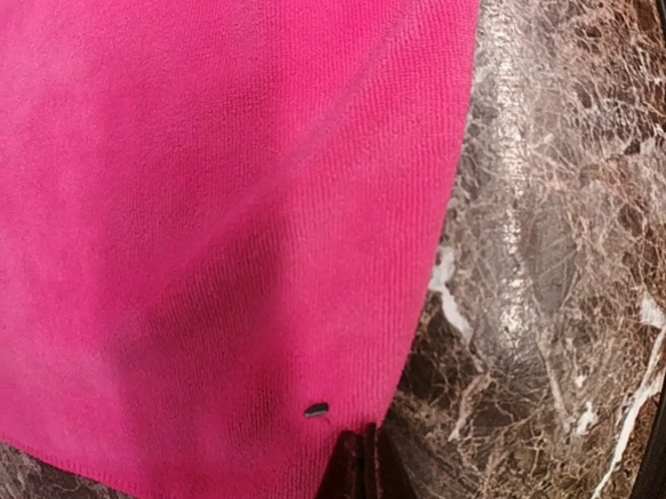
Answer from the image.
From the end effector fingertips to the pink cloth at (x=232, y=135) it is 8.9 centimeters.
